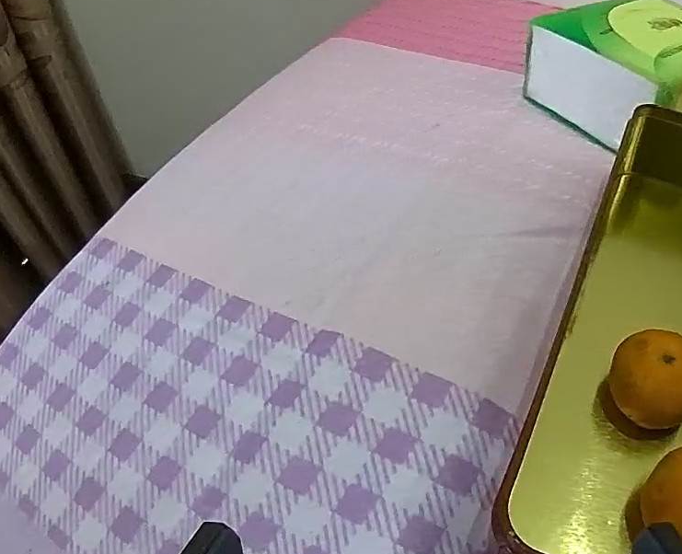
The distance between the lens and the cloth located at <274, 413> is 22.0 centimeters.
In this image, the depth of pixel <522, 76> is roughly 36.9 centimeters.
Relative to the camera, pixel <538, 8> sits at a depth of 45.3 centimeters.
